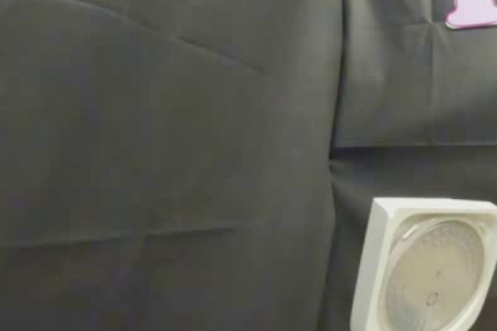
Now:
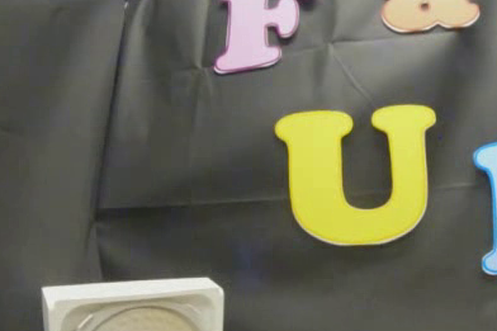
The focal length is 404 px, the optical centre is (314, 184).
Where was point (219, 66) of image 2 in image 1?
[451, 22]
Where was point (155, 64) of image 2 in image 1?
[386, 17]
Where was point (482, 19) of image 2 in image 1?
out of view
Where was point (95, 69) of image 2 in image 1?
[325, 19]
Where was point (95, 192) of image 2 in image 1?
[331, 131]
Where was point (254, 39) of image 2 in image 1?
[481, 0]
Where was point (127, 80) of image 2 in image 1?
[357, 31]
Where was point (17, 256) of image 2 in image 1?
[263, 188]
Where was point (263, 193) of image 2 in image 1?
out of view
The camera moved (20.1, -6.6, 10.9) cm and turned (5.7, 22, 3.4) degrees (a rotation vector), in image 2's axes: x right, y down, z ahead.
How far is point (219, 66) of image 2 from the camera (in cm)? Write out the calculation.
In image 1: (451, 22)
Lens distortion: too large to triangulate
Estimated depth ≈ 101.0 cm
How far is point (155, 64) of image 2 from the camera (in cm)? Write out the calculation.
In image 1: (386, 17)
Lens distortion: too large to triangulate
Estimated depth ≈ 106.4 cm
